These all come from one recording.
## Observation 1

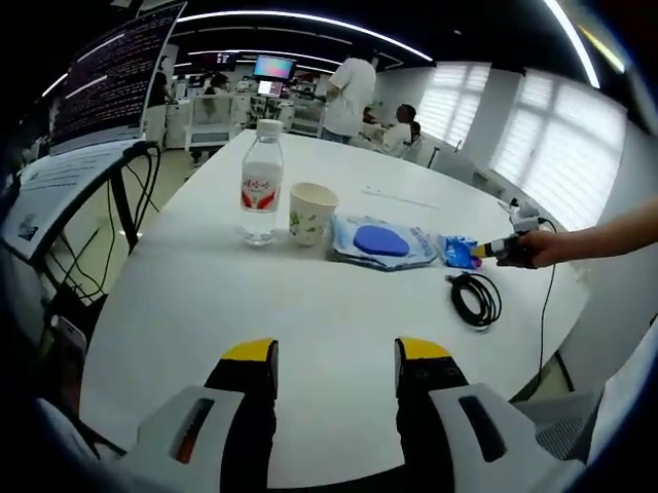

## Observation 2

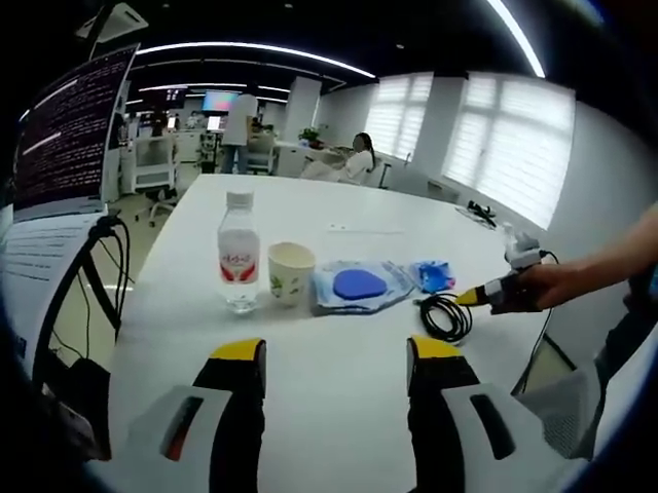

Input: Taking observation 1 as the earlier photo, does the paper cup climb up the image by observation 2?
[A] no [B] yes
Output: A
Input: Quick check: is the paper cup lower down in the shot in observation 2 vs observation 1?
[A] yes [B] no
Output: A
